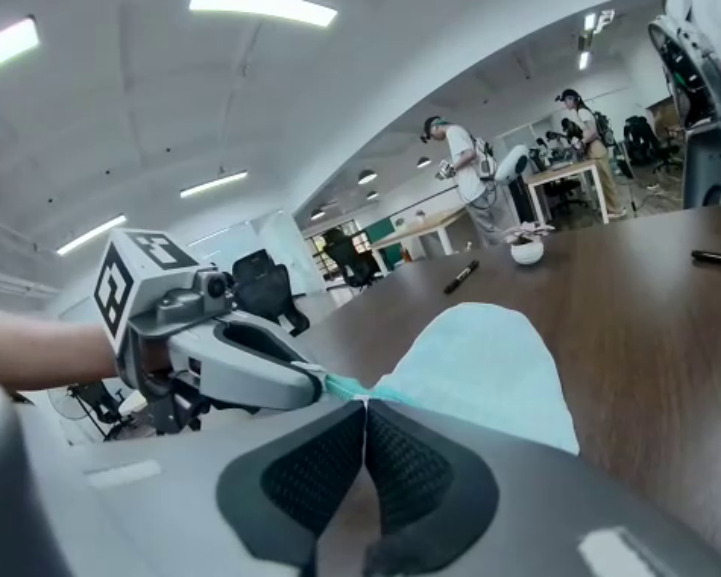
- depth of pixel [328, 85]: 2.81 metres
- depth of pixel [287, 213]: 4.93 metres
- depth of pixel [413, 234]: 2.18 metres
